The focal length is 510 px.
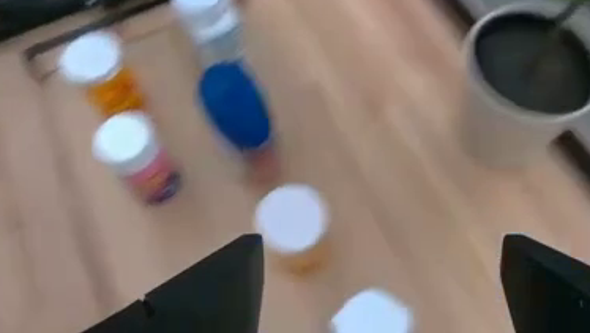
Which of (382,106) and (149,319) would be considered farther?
(382,106)

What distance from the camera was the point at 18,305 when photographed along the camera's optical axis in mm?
541

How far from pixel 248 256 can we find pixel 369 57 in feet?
1.918

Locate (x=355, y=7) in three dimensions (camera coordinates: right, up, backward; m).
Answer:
(0.084, 0.216, -0.689)

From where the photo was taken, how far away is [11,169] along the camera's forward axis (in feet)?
2.019

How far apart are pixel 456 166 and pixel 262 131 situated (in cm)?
29.8

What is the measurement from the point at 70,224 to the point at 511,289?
1.829ft

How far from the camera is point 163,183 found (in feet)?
1.286

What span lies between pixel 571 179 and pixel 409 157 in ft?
0.602

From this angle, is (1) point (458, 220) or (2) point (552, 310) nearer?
(2) point (552, 310)

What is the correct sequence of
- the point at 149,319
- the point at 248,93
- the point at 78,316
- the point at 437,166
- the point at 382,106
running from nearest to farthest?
1. the point at 149,319
2. the point at 248,93
3. the point at 78,316
4. the point at 437,166
5. the point at 382,106

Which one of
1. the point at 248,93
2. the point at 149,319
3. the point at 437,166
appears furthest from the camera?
the point at 437,166

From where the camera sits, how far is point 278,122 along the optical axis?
0.615 m

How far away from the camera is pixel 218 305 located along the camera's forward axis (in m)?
0.078

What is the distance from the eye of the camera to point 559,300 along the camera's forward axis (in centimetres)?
8.1

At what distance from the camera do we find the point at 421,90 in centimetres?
61.9

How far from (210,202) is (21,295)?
0.210 metres

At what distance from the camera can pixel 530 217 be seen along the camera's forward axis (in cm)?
53.5

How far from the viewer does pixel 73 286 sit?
0.545 meters

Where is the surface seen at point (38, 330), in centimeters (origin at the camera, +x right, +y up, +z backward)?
(-25.2, -16.2, -52.7)

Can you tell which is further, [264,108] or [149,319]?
[264,108]

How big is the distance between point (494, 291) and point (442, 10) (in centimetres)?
37.8

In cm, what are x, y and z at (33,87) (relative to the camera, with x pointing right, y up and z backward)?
(-32.4, 9.9, -66.7)
